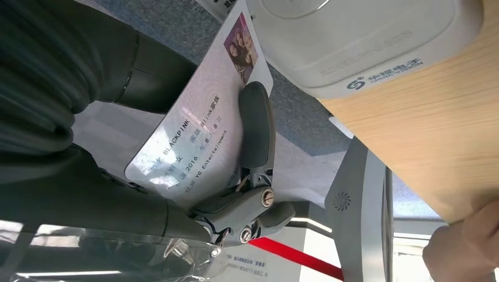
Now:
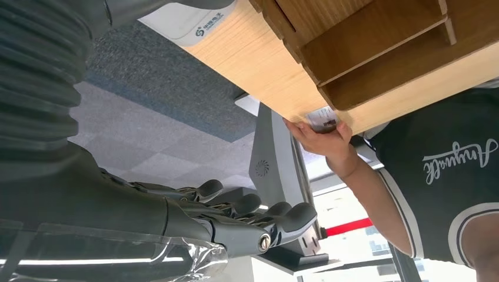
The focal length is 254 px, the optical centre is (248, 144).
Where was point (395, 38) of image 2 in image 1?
out of view
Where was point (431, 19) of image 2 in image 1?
out of view
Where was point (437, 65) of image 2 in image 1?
out of view
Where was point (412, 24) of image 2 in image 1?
out of view
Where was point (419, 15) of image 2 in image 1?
out of view
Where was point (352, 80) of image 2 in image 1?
out of view
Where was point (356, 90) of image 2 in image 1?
out of view
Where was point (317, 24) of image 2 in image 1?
out of view
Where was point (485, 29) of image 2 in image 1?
out of view
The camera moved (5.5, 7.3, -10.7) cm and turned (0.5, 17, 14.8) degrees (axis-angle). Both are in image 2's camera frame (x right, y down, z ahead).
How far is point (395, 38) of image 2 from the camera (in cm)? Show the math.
Same point in image 1: out of view, so can't triangulate
Depth by eye ≈ 17.8 cm
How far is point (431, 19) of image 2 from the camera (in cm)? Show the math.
Same point in image 1: out of view, so can't triangulate
Depth by eye ≈ 16.6 cm
